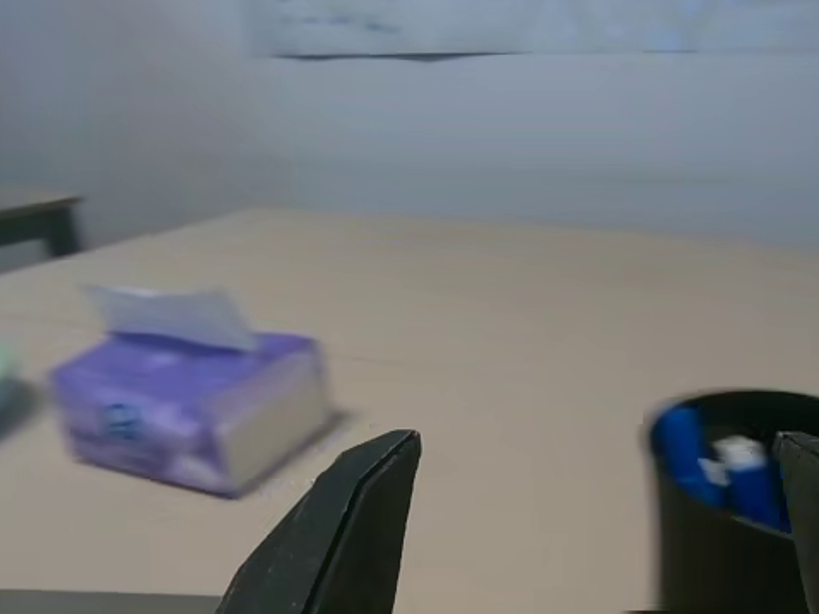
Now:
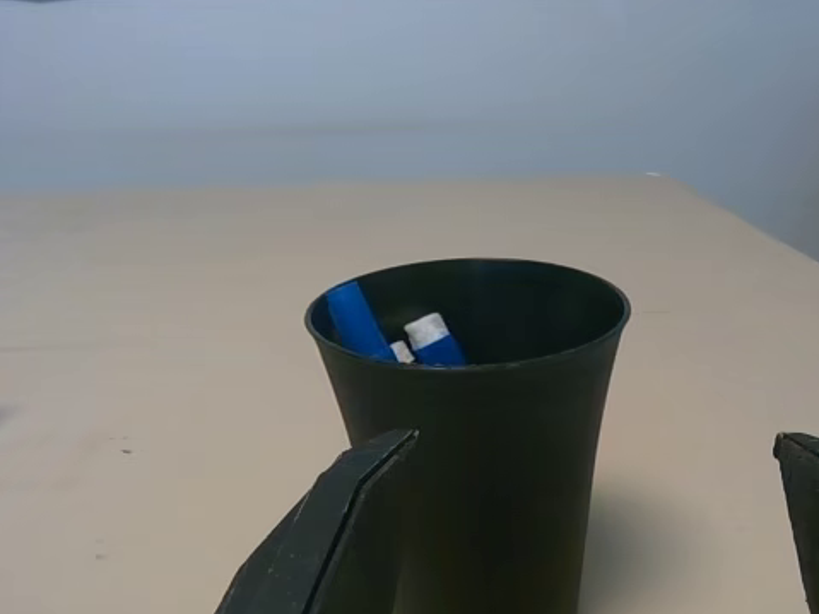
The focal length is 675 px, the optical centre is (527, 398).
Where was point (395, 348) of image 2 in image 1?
[703, 465]
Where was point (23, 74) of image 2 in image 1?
[390, 110]
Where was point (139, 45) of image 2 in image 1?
[482, 89]
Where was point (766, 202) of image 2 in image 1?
out of view
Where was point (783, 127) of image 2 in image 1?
out of view
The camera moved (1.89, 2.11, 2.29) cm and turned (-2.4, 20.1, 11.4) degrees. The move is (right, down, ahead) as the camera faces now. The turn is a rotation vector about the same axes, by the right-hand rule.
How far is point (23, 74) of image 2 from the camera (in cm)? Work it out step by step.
In image 1: (390, 110)
Lens distortion: too large to triangulate
Estimated depth ≈ 115.8 cm
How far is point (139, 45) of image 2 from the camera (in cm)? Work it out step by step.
In image 1: (482, 89)
Lens distortion: too large to triangulate
Estimated depth ≈ 116.3 cm
